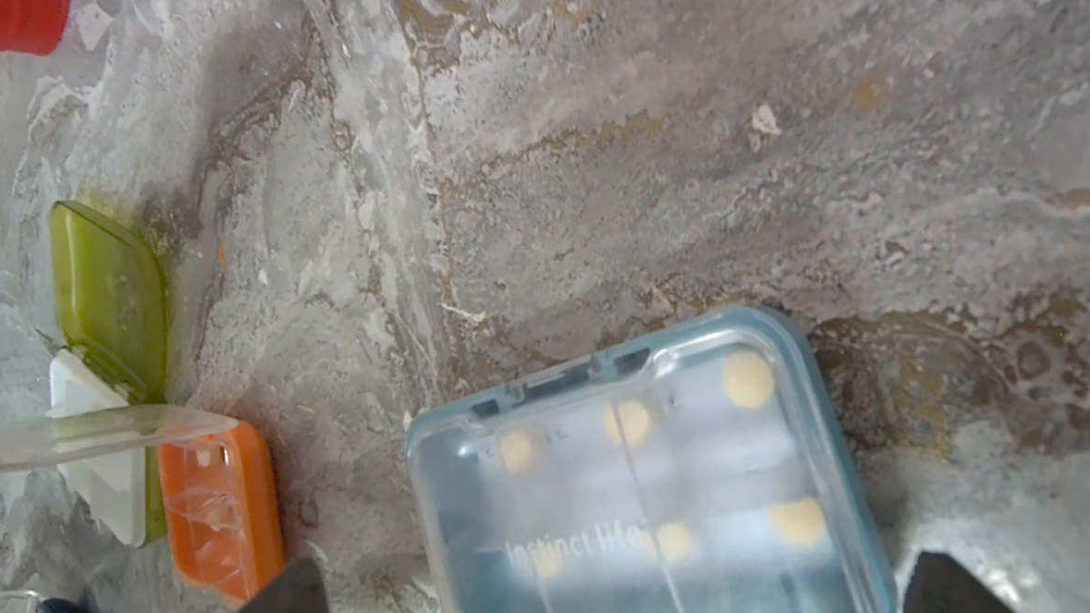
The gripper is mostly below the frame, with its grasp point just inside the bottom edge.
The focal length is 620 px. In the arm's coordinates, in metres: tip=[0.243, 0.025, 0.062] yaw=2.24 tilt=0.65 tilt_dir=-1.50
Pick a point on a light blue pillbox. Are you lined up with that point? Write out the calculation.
Light blue pillbox: at (648, 521)
Where the gripper would land if lowered vertically: (744, 470)
Gap right in the image ≈ -0.024 m
Gap up in the image ≈ -0.017 m
Image right, in the arm's axes = (cos(yaw), sin(yaw)) = (cos(2.24), sin(2.24)) = (-0.620, 0.784)
Image up, in the arm's axes = (-sin(yaw), cos(yaw)) = (-0.784, -0.620)
Move = gap right × image right + gap up × image up = -0.024 × (-0.620, 0.784) + (-0.017) × (-0.784, -0.620) = (0.028, -0.008) m
New position = tip + move = (0.243, 0.025) + (0.028, -0.008) = (0.271, 0.017) m
Length of the move = √(0.028² + (-0.008)²) = 0.029 m
Lined up (within 0.02 m)? 0.029 ≥ 0.02, so no
